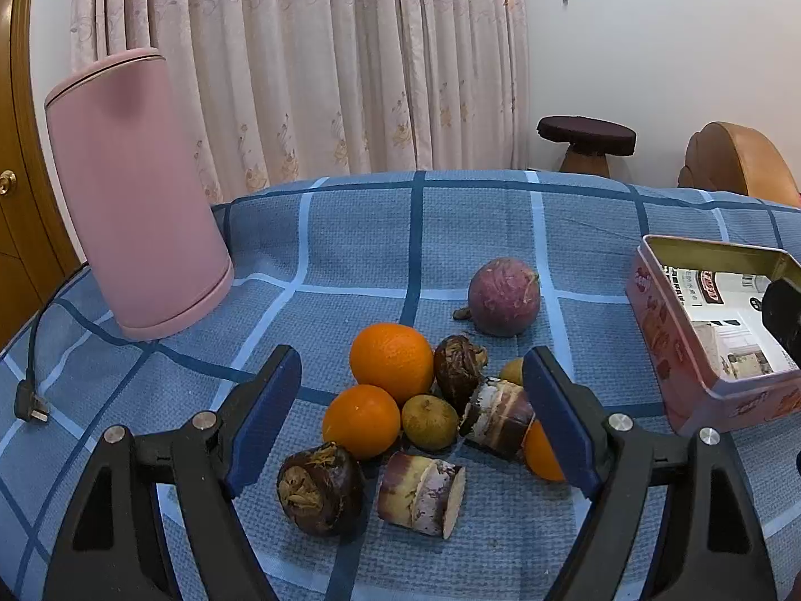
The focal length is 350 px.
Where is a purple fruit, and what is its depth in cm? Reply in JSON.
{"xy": [504, 290], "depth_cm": 19.6}
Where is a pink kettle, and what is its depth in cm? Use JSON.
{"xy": [139, 209], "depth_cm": 19.9}
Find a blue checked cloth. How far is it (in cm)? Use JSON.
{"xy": [329, 257], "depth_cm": 30.1}
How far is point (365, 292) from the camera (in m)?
0.274
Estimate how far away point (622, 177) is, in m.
2.148
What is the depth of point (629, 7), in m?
1.471
